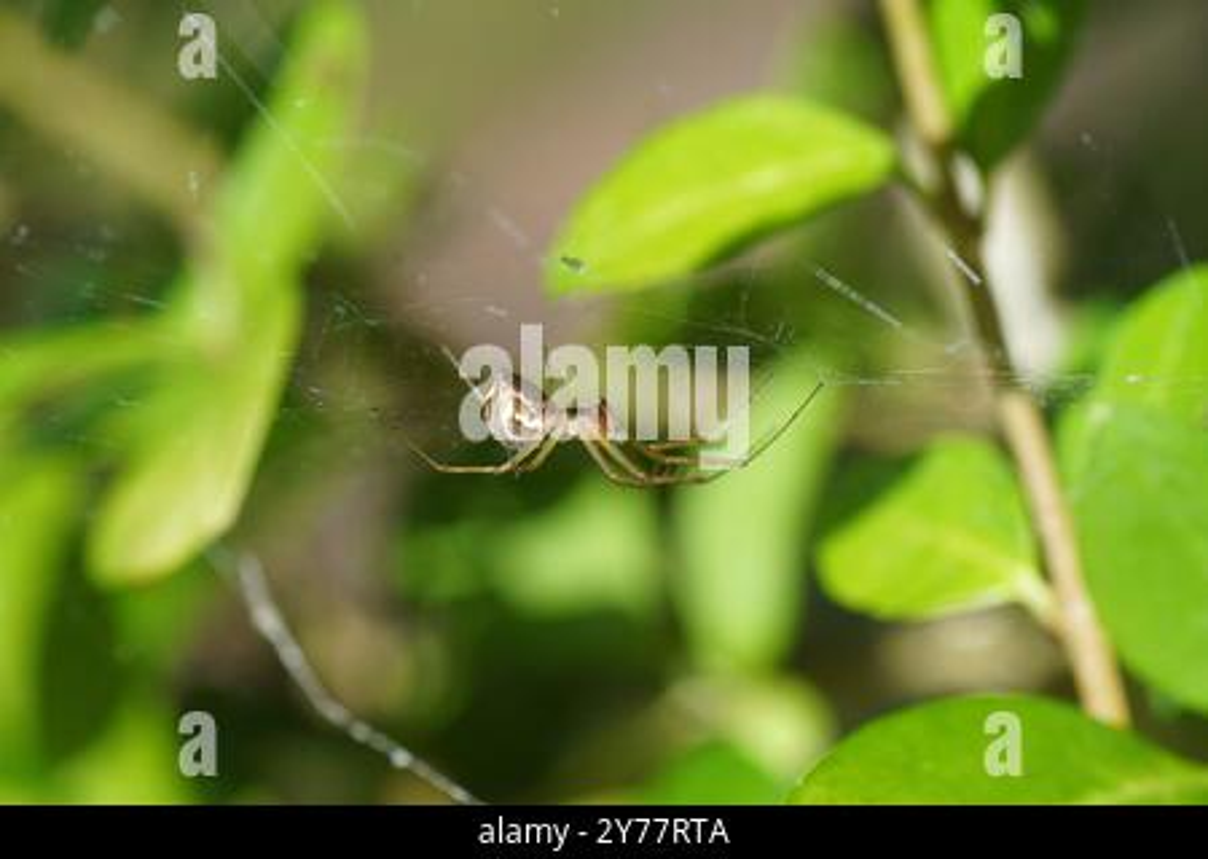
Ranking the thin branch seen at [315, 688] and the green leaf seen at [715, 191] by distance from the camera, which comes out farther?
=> The thin branch
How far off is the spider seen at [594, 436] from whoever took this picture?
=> 12.0cm
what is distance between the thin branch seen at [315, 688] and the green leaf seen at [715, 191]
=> 5.0cm
